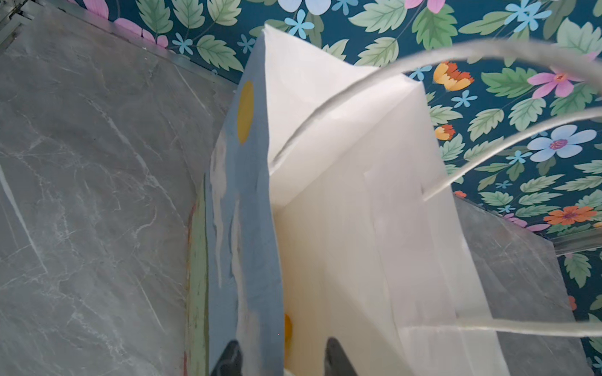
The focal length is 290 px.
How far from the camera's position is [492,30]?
0.382 metres

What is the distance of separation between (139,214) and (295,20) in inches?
12.32

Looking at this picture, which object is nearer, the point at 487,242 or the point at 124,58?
the point at 124,58

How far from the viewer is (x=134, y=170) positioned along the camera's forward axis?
0.342 metres

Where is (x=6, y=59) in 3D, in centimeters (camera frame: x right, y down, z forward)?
(-35.2, -14.4, 32.1)

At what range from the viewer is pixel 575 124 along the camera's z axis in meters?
0.486

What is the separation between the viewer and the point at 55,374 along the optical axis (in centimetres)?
24.4

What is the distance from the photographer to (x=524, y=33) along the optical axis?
1.253ft

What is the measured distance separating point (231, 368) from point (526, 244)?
2.687ft

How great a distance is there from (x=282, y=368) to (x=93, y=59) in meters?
0.450

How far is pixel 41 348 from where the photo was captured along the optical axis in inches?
9.67

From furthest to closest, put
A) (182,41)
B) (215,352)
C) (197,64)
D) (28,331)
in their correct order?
1. (197,64)
2. (182,41)
3. (28,331)
4. (215,352)

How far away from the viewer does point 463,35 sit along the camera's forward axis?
0.391m

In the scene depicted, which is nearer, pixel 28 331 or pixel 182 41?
pixel 28 331

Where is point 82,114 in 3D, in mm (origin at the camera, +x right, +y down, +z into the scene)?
(-270, -85, 338)

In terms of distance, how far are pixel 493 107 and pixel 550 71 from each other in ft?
0.247

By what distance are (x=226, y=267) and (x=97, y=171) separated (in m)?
0.275

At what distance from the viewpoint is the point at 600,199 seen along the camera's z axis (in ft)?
2.046

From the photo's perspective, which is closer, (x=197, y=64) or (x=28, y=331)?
(x=28, y=331)

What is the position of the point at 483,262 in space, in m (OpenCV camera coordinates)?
(0.362, 0.140, 0.591)

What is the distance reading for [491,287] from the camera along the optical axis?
57.3 cm

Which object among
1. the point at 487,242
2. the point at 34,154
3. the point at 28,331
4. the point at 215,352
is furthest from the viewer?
the point at 487,242

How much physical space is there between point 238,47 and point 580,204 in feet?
2.496
